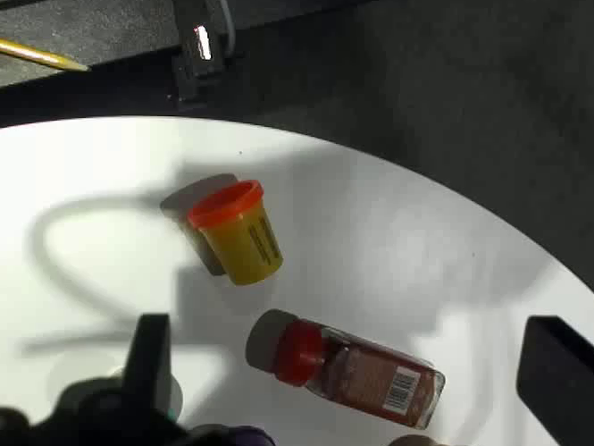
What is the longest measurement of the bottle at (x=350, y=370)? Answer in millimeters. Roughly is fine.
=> approx. 114 millimetres
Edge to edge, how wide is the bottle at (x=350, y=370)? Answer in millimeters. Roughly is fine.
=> approx. 45 millimetres
